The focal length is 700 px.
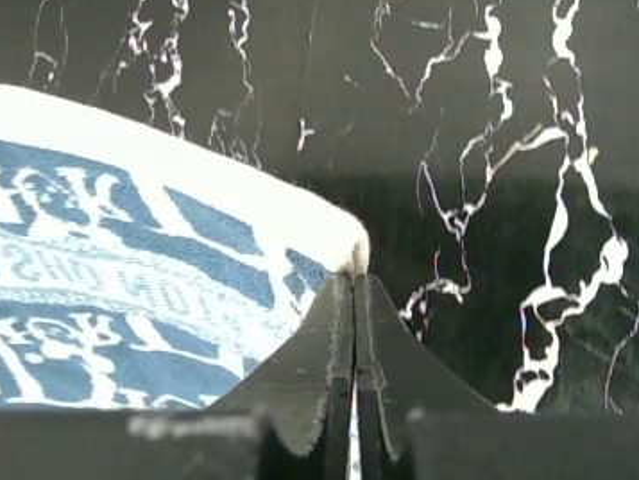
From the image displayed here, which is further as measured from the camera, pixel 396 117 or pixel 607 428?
pixel 396 117

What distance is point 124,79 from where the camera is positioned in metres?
0.385

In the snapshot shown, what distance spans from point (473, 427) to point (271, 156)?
0.329 meters

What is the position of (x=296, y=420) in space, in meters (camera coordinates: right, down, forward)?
(-0.002, 0.019, 0.077)

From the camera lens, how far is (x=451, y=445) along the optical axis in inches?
1.41

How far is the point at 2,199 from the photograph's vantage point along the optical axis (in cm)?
21.8

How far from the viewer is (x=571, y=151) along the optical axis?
320 millimetres

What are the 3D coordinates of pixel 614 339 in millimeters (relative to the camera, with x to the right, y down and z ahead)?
(132, 44, 308)

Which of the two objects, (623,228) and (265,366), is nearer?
(265,366)

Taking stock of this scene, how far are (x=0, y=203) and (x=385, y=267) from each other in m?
0.178

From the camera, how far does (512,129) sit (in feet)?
1.077

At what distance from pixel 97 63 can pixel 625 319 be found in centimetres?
30.3

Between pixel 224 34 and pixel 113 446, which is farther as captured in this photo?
pixel 224 34

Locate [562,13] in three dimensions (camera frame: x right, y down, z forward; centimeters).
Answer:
(11.8, -11.0, 32.7)

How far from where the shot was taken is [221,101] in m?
0.369

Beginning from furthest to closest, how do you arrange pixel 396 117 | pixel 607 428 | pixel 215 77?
pixel 215 77 → pixel 396 117 → pixel 607 428

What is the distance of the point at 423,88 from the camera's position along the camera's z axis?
34.1 centimetres

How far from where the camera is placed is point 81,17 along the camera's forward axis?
39.6cm

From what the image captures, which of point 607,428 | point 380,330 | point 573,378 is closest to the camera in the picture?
point 607,428

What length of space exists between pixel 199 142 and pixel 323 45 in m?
0.082

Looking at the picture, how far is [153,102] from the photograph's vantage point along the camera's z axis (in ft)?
1.242

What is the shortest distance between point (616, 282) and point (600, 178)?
4.8cm

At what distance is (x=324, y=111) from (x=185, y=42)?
0.294 feet
